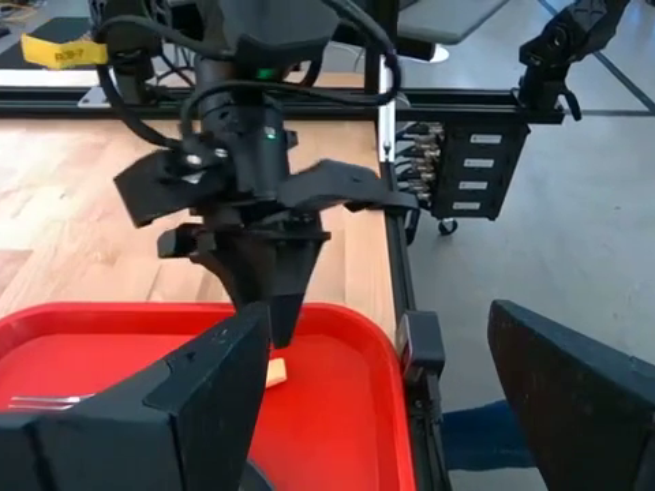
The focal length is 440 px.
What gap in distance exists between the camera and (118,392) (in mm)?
64

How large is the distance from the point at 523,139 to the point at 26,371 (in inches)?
27.02

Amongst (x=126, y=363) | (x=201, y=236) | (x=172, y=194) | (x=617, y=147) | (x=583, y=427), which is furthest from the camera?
(x=617, y=147)

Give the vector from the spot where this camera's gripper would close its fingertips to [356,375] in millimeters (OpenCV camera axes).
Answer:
(12, 87, 253)

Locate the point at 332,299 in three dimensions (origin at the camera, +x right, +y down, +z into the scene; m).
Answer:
(0.005, 0.051, 0.420)

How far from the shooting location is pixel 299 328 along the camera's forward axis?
15.29 inches

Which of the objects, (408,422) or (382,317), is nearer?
(408,422)

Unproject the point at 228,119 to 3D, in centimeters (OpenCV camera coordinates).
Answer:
(-6.2, -7.9, 27.7)

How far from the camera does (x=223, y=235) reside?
300 mm

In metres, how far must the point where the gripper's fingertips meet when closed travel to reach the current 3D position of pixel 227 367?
0.042

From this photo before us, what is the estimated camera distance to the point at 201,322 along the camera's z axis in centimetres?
38.8

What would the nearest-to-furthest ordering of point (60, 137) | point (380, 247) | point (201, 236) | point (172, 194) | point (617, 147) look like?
point (172, 194) → point (201, 236) → point (380, 247) → point (60, 137) → point (617, 147)

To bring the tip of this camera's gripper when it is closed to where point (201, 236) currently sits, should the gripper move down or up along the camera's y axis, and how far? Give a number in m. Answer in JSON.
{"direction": "up", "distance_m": 0.026}

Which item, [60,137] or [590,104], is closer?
[60,137]

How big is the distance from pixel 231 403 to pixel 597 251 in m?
1.965

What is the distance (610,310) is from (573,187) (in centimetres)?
74.3

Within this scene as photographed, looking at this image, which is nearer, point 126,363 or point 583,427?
point 583,427

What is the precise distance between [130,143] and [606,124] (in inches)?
106.02

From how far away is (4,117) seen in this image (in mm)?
680

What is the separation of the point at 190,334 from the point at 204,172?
188mm

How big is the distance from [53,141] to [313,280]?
463 mm

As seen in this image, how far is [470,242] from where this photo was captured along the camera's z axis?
175.8 cm

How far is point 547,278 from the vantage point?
5.298 ft

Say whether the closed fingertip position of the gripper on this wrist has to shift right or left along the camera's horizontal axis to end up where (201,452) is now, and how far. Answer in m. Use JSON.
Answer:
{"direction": "left", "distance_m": 0.032}

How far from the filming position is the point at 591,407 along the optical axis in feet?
0.222

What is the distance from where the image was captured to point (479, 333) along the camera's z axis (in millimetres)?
1441

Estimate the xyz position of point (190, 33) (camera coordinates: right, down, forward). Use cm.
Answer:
(-8.8, -13.7, 28.6)
